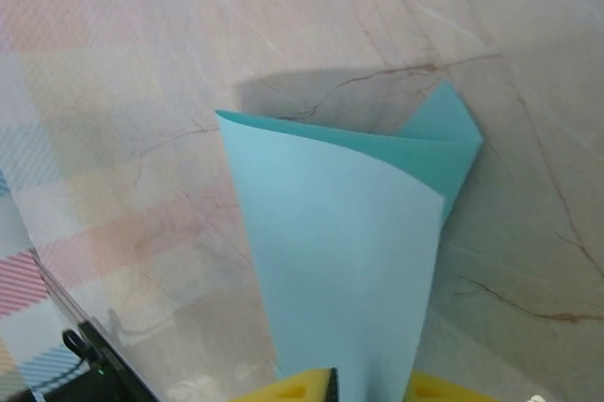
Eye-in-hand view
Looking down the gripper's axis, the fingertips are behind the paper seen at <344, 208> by 0.029 m.
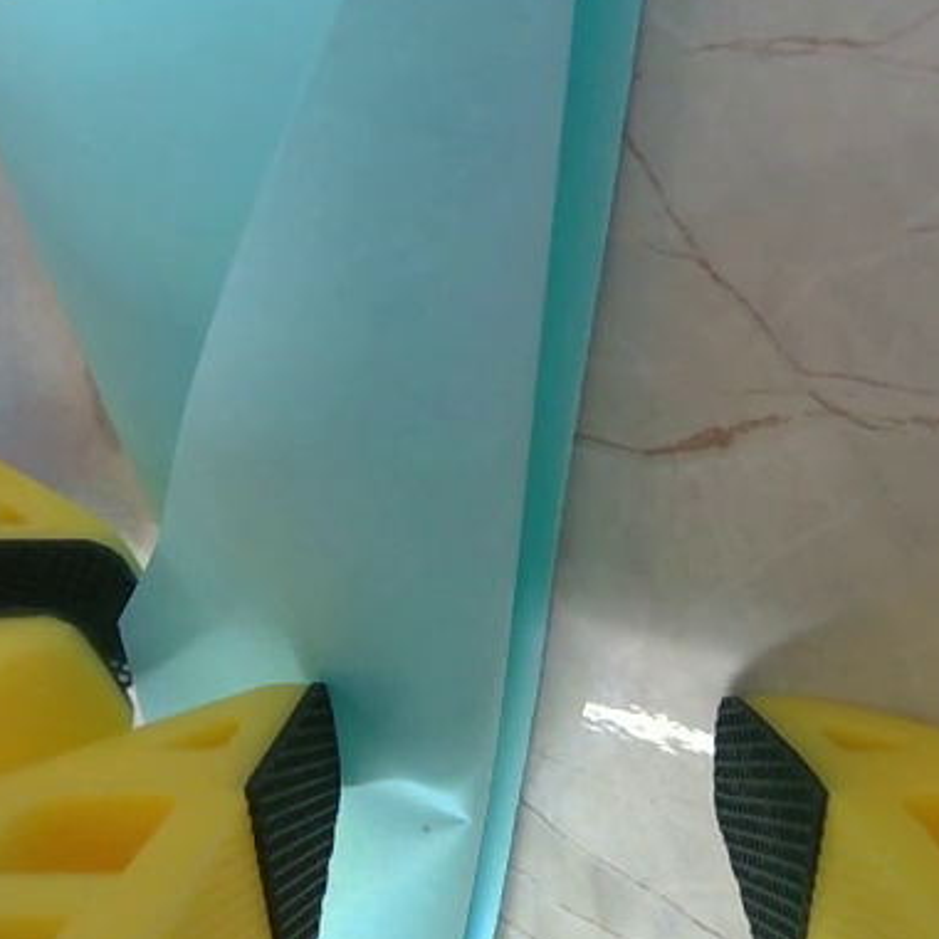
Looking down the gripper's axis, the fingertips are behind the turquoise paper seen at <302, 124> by 0.016 m.
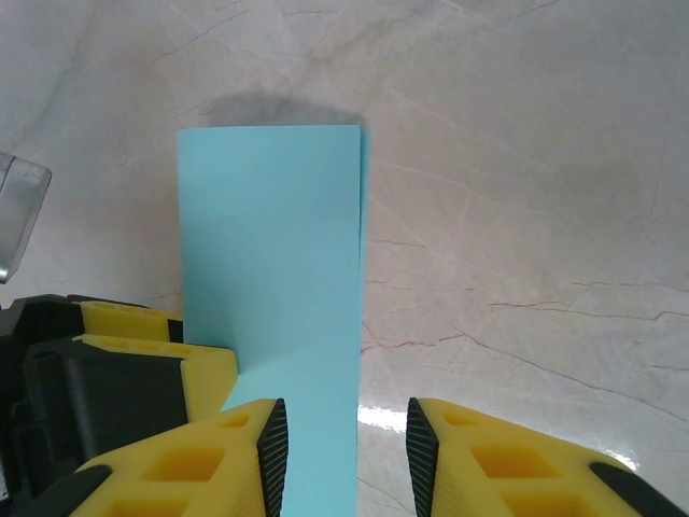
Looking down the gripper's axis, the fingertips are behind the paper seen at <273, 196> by 0.110 m.
